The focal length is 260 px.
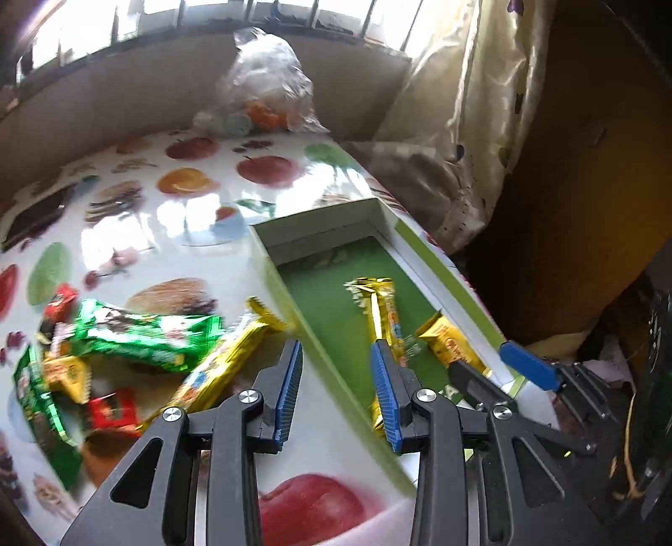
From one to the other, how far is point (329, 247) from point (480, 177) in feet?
1.576

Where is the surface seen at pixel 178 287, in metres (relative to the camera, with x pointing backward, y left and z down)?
(-0.195, 0.134, 0.004)

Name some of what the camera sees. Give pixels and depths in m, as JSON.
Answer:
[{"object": "yellow packet", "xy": [445, 340], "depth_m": 0.198}, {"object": "fruit-print table", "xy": [189, 219], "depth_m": 0.243}, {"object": "green packet", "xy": [139, 332], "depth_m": 0.143}, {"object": "long gold bar", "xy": [378, 311], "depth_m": 0.202}]

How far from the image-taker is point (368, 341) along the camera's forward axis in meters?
0.206

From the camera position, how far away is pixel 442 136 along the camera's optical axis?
0.555m

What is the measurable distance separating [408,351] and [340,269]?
0.320 ft

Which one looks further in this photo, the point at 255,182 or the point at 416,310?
the point at 255,182

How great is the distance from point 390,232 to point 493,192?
45.1 cm

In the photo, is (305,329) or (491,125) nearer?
(305,329)

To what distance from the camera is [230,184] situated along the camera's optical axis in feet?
0.956

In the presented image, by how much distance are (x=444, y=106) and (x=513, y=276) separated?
1.940 feet

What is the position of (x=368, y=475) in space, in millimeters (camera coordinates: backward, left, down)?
(-144, -24, 136)

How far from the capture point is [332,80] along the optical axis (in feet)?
1.555

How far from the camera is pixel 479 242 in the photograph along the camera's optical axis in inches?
29.59

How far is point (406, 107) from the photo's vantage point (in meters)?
0.547

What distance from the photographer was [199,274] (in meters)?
0.207

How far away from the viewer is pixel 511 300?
75.7 centimetres

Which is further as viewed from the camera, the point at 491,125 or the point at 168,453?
the point at 491,125
